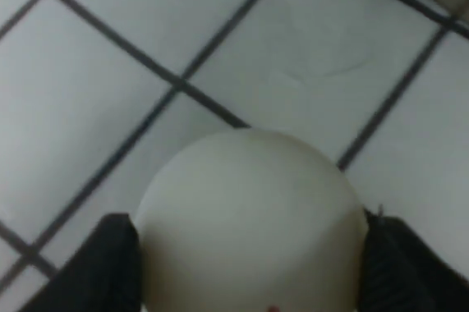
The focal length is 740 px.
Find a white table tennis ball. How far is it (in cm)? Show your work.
Position in the image: (245, 268)
Edge pixels: (144, 261), (362, 238)
Apparent size = √((362 − 144)² + (261 − 238)²) = 219 px
Real size ≈ 3.4 cm
Distance from the camera = focal length × real size ÷ apparent size = 740 × 3.4 ÷ 219 = 11.5 cm
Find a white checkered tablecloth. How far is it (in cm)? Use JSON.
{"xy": [35, 112], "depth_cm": 16.3}
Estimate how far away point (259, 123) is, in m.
0.158
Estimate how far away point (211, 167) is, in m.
0.117
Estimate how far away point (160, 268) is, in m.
0.113
